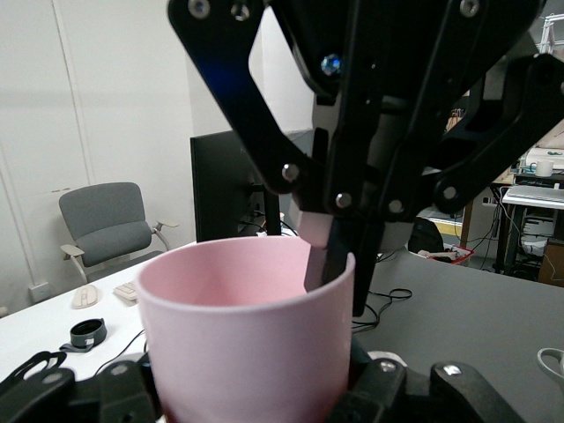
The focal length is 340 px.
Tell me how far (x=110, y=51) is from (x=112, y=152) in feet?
1.988

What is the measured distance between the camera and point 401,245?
12.1cm

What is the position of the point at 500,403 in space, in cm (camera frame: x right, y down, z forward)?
(5.9, 5.1, 9.2)

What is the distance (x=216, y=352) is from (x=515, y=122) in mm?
113

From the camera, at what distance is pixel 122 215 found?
80.33 inches

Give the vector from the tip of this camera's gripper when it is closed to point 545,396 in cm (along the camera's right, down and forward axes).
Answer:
(47.2, 25.9, 43.9)

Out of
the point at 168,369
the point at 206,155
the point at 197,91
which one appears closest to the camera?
the point at 168,369

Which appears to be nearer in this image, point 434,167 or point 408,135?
point 408,135

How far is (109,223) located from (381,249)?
7.045ft

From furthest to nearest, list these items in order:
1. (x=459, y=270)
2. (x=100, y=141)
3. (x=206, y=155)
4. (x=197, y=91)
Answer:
(x=197, y=91) > (x=100, y=141) > (x=459, y=270) > (x=206, y=155)

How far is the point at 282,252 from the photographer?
0.147 m

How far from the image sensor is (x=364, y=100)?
0.093 metres

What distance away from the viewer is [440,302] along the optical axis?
0.903 metres

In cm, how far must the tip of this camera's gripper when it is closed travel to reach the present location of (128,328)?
81.6

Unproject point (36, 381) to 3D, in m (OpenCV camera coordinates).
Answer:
(-0.077, 0.051, 0.105)

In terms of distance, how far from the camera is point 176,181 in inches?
100.98

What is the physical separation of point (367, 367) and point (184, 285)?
74 mm

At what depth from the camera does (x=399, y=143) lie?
103 millimetres

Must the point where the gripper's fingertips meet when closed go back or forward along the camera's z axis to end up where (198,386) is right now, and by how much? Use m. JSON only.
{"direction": "back", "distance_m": 0.075}

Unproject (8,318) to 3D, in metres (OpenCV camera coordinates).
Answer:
(-0.746, 0.279, 0.914)

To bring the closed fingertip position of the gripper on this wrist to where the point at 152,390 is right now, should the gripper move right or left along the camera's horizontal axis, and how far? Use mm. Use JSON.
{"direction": "left", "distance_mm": 35}

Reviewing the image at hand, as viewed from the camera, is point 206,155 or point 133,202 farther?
point 133,202

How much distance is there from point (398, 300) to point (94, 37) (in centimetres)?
216.6

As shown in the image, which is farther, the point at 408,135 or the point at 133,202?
the point at 133,202

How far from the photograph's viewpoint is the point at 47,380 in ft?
0.347

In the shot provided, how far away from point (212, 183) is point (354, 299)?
64.5 centimetres

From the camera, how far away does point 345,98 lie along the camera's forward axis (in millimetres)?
92
